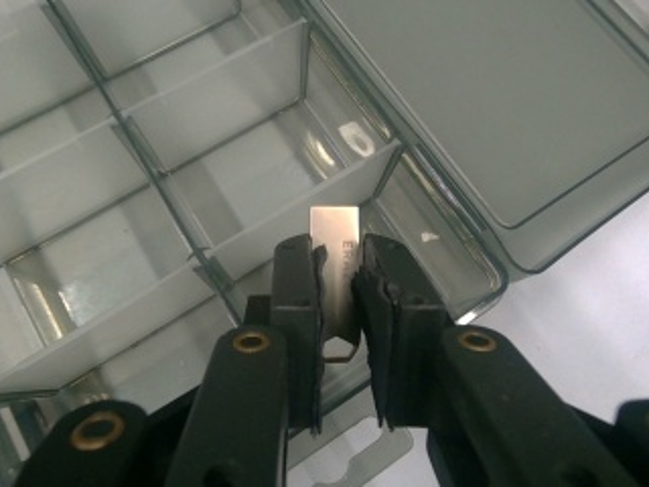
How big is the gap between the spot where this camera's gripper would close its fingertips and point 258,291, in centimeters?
4.5

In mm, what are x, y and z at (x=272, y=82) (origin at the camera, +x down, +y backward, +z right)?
(-55, -148, -18)

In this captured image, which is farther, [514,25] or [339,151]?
[514,25]

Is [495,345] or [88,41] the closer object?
[495,345]

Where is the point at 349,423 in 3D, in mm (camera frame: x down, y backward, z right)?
(44, -108, 6)

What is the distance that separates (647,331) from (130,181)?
0.188 meters

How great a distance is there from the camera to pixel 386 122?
5.08 inches

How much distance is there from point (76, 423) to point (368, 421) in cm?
7.5

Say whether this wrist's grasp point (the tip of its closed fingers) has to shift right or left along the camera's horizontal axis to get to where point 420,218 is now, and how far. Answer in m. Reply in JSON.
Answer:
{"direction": "right", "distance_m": 0.032}

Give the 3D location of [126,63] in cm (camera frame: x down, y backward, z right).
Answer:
(-7.0, -16.6, -7.7)

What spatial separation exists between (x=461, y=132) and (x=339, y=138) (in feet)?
0.155

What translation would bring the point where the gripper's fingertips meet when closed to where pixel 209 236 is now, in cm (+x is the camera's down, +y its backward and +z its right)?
(-0.9, -4.1, -4.3)

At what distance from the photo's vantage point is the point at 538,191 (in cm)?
16.9

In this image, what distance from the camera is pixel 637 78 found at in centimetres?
18.7

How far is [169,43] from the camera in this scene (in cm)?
17.1

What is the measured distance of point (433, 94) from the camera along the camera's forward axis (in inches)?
6.94

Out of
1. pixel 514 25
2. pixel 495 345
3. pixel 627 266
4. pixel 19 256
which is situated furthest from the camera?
pixel 514 25

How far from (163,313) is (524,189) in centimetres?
13.5

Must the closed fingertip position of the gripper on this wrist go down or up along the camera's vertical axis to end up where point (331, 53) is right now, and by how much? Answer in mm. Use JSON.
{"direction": "up", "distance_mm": 63}

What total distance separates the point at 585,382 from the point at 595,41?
13.9 centimetres

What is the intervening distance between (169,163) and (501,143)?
0.411ft

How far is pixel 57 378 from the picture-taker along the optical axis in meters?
0.123

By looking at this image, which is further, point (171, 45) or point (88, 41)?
point (171, 45)

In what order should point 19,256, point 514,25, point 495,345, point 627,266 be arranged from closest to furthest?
point 495,345 → point 19,256 → point 627,266 → point 514,25

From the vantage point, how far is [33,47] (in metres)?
0.137

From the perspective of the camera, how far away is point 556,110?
0.180 meters

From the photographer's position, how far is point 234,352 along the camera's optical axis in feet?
0.218
